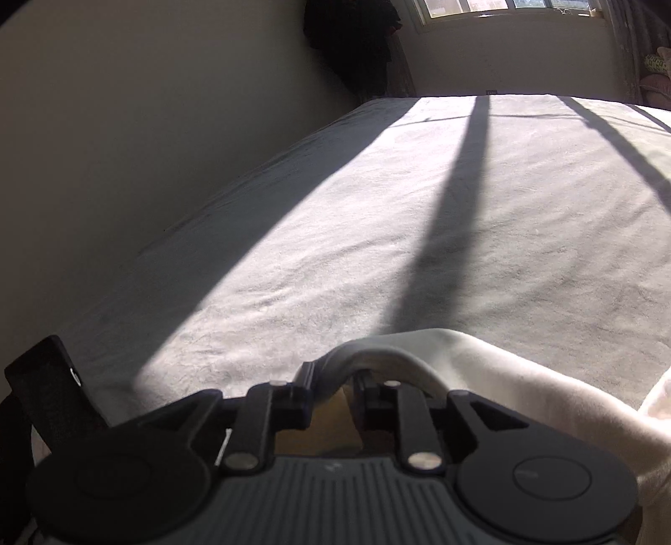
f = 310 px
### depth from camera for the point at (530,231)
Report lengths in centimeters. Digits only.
29.1

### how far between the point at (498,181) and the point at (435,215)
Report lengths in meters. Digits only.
0.134

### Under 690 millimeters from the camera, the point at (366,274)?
Yes

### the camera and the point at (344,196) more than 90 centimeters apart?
No

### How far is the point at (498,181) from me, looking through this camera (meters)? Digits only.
0.401

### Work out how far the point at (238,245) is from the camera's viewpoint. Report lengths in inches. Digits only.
19.7

